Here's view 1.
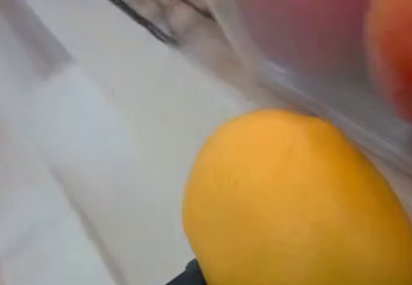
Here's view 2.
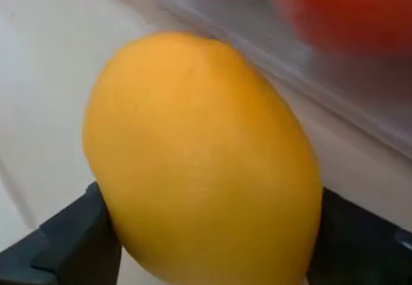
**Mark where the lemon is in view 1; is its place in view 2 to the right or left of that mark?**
left

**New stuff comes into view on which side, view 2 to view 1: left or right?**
left

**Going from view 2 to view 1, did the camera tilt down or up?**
up

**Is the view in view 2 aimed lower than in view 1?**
yes

